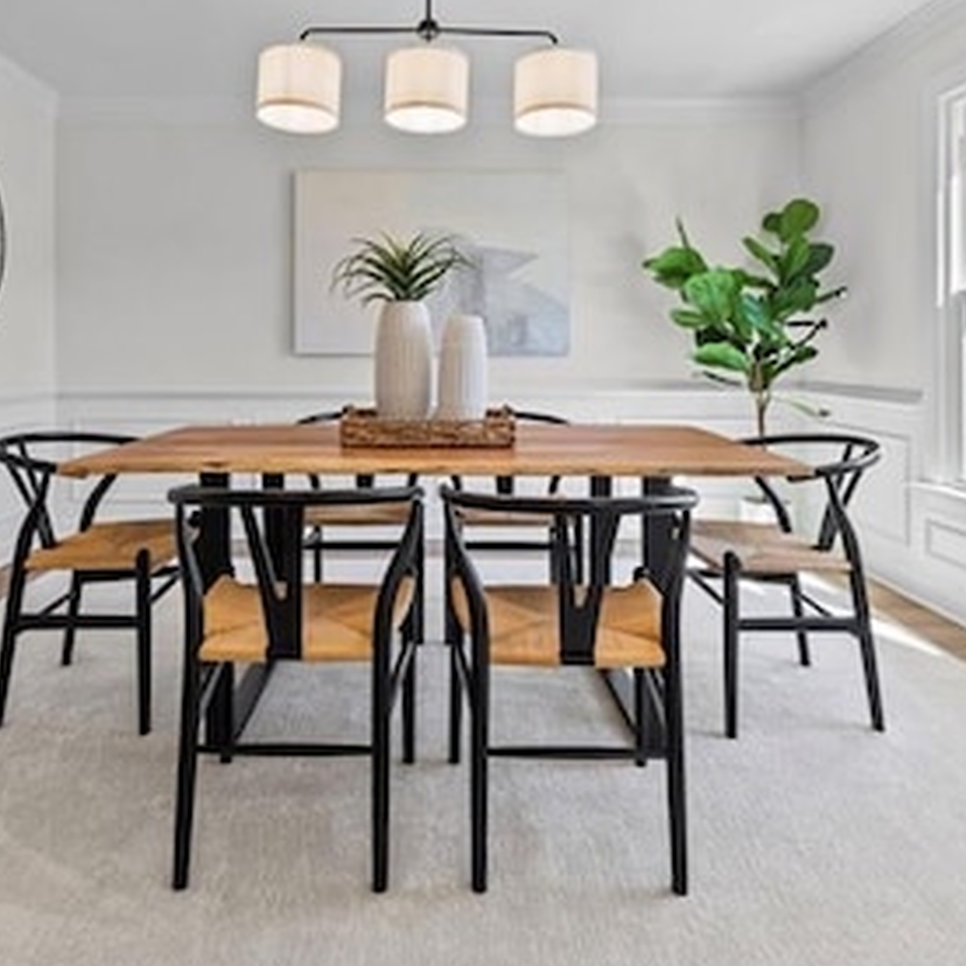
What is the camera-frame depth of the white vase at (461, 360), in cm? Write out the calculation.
Opposite edges: (464, 314), (460, 420)
True span parallel to the image plane ≈ 30.8 cm
Apparent span = sqrt((464 - 460)^2 + (420 - 314)^2) = 106 px
Focal length ≈ 960 px
Depth = focal length * true span / apparent span = 960 * 30.8 / 106 = 278.9 cm
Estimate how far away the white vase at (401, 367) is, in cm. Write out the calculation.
Opposite edges: (402, 300), (402, 421)
True span parallel to the image plane ≈ 34.2 cm
Apparent span = 421 - 300 = 121 px
Depth = focal length * true span / apparent span = 960 * 34.2 / 121 = 271.3 cm
